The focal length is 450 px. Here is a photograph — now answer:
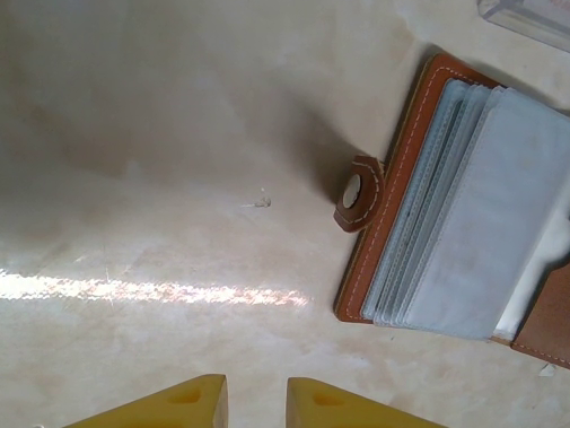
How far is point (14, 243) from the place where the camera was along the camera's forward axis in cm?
12.0

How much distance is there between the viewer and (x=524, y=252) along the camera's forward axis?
19.4cm

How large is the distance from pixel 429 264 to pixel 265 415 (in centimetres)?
9.0

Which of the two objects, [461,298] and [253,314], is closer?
[253,314]

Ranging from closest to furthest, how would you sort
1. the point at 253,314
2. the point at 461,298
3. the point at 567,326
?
the point at 253,314 → the point at 461,298 → the point at 567,326

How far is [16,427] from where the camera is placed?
0.442 ft

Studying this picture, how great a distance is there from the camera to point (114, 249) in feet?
0.44

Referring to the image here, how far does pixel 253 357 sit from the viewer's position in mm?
168

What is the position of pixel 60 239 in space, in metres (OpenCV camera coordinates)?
(-0.066, 0.008, 0.125)

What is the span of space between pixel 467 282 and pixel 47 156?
0.16 m

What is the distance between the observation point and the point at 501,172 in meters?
0.17

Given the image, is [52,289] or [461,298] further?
[461,298]

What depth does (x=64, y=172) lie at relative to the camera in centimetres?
12.1

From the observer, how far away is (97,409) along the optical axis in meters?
0.15

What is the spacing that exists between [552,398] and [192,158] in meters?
0.27

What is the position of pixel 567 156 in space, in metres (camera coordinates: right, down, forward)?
(0.112, -0.023, 0.185)

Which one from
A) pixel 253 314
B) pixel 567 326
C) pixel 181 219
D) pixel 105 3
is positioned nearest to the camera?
pixel 105 3

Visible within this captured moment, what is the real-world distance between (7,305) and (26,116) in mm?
55

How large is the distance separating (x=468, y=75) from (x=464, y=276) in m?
0.08

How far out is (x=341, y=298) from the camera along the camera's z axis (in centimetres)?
17.4

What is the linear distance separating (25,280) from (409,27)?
14.7 centimetres

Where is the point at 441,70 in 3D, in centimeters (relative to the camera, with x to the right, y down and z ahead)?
(5.5, -5.0, 16.2)
